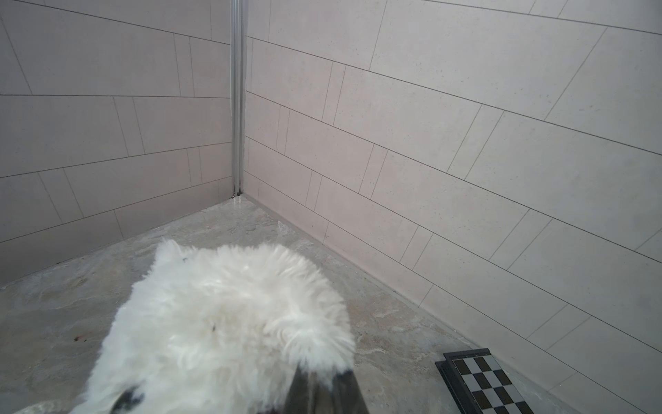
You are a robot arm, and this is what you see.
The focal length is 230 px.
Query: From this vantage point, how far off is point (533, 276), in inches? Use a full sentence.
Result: In camera coordinates, point (533, 276) has a depth of 18.7 in.
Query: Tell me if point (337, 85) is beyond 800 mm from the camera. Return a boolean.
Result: false
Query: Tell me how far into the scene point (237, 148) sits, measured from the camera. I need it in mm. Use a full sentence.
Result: In camera coordinates, point (237, 148) has a depth of 818 mm.
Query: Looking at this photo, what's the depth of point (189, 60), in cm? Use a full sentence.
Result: The z-distance from the camera to point (189, 60) is 60.6 cm.
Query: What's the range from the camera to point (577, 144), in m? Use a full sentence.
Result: Looking through the camera, point (577, 144) is about 0.377 m away.
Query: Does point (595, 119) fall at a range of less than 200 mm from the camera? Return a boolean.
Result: false
